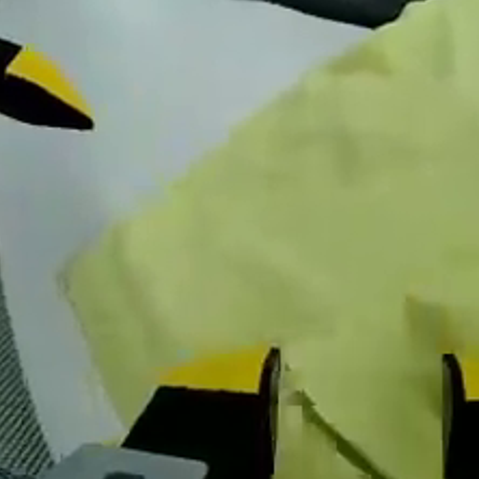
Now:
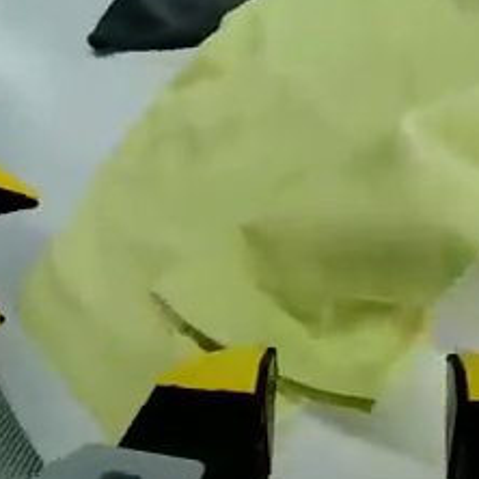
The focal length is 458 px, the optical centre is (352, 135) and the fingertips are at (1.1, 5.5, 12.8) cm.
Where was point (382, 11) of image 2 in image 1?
out of view
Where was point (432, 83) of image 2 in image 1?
out of view
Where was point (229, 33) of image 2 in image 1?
[410, 27]
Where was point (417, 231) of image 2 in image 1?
out of view
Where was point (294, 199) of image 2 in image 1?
out of view
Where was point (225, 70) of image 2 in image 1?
[398, 70]
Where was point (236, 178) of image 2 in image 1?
[404, 223]
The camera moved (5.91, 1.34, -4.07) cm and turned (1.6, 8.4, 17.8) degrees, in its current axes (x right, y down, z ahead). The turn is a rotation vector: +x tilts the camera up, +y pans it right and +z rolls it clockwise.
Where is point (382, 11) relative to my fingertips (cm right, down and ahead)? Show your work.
In image 1: out of view, so can't triangulate
Depth by eye ≈ 24.5 cm
Right of the camera ≈ 1.7 cm
Down from the camera ≈ -6.8 cm
From the fingertips = (right, down, depth) − fingertips = (1.7, -6.8, 24.5) − (1.1, 5.5, 12.8) = (0.6, -12.3, 11.7) cm
Is that point where the fingertips would close? no
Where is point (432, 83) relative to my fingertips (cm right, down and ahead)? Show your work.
In image 1: out of view, so can't triangulate
Depth by eye ≈ 20.2 cm
Right of the camera = (x − centre x) × depth ÷ focal length = (432 − 352) × 20.2 ÷ 458 = 3.5 cm
Down from the camera = (y − centre y) × depth ÷ focal length = (83 − 135) × 20.2 ÷ 458 = -2.3 cm
From the fingertips = (right, down, depth) − fingertips = (3.5, -2.3, 20.2) − (1.1, 5.5, 12.8) = (2.4, -7.8, 7.4) cm
Is that point where the fingertips would close? no
